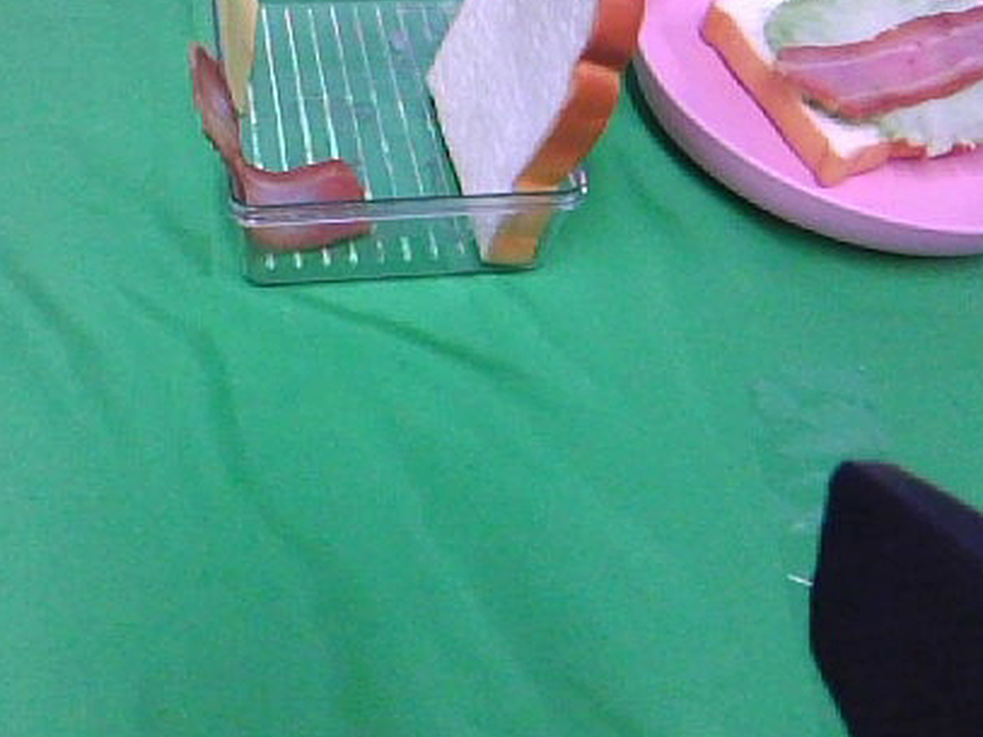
- Left or right: where is the slice located at (539, 44) relative to the jaws?
- right
- To center the green cloth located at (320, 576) on the gripper's axis, what sideways and vertical motion is required?
- 0.001 m left, 0.166 m down
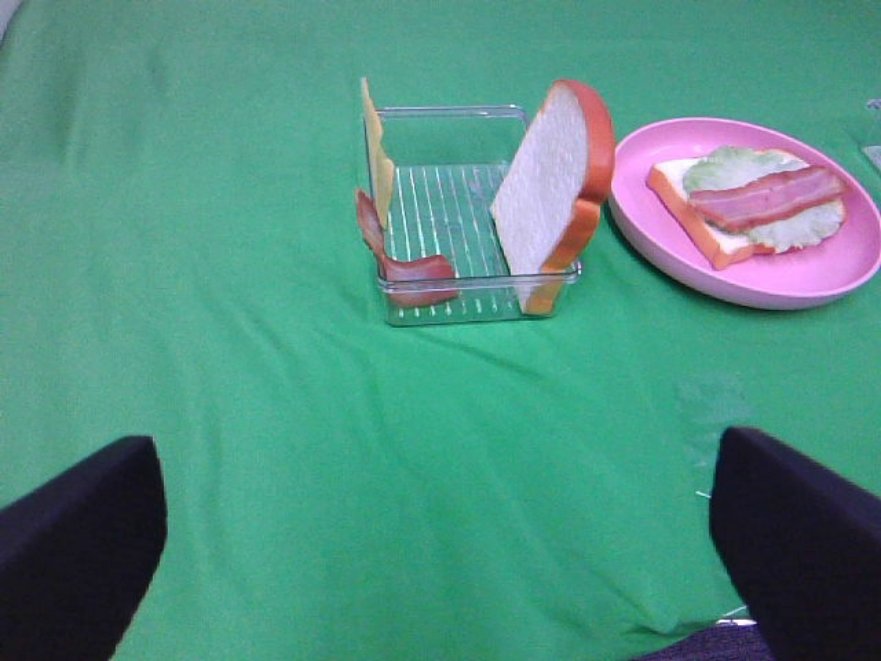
- Left or right: where is the slice located at (555, 189) relative to the jaws?
- right
- To center the green cloth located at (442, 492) on the gripper's axis, what sideways and vertical motion is required?
- 0.006 m right, 0.167 m down
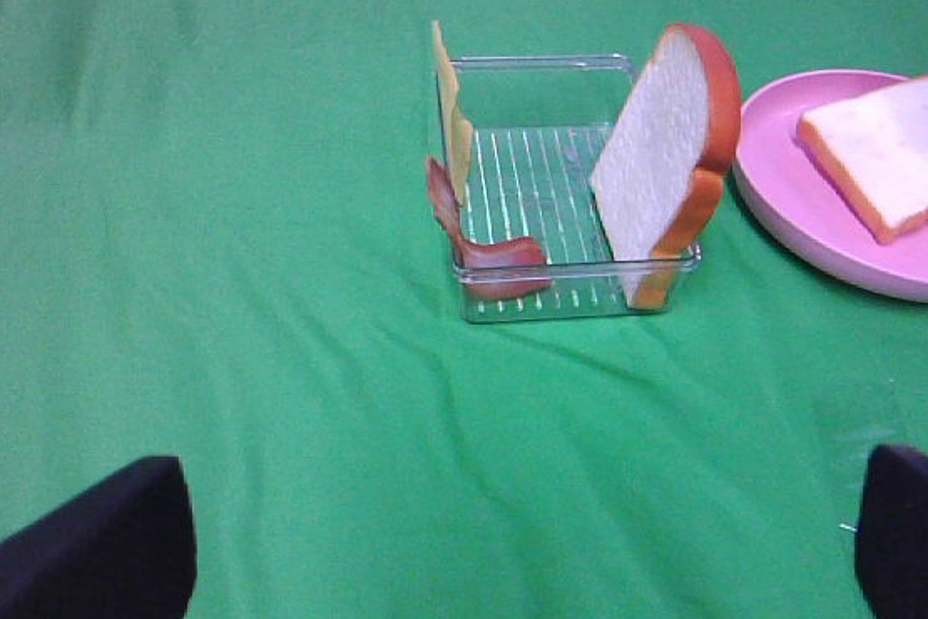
- Left or right: where is the green cloth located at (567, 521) relative to the jaws?
- right
